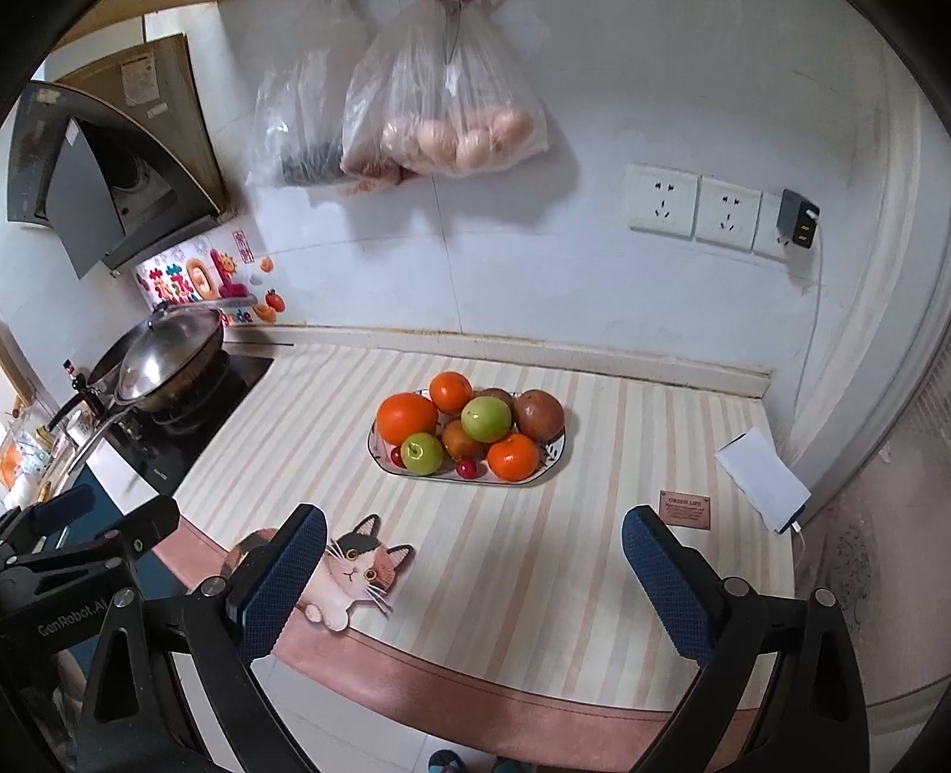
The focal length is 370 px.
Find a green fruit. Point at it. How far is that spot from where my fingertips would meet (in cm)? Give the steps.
Where the fingertips would meet: at (476, 506), depth ≈ 12.9 cm
Green fruit: at (487, 417), depth ≈ 42.5 cm
Forward = object depth - fingertip depth = 42.5 - 12.9 = 29.6 cm
Right of the fingertips ≈ 1.5 cm
Down from the fingertips ≈ -2.2 cm
Straight-line distance = √(forward² + right² + down²) = √(29.6² + 1.5² + (-2.2)²) = 29.7 cm
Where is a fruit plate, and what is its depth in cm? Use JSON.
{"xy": [378, 446], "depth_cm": 51.3}
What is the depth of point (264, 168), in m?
0.34
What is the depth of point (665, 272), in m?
0.43
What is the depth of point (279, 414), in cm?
62.4
